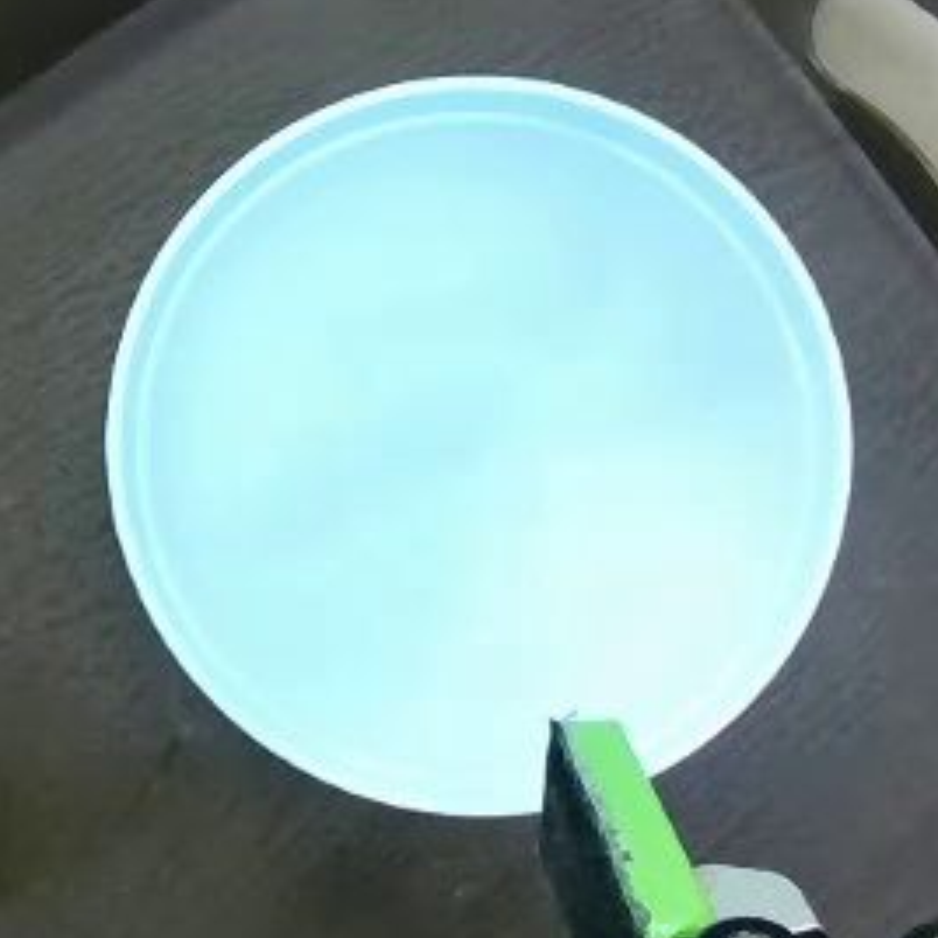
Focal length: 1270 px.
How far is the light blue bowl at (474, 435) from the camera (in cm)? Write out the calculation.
Real span: about 11.3 cm
Edges: (128, 559), (832, 325)
Apparent span = sqrt((832 - 128)^2 + (559 - 325)^2) = 742 px
Distance = focal length * real span / apparent span = 1270 * 11.3 / 742 = 19.3 cm
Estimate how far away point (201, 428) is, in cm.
18.9
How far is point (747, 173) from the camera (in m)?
0.25
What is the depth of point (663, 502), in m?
0.18
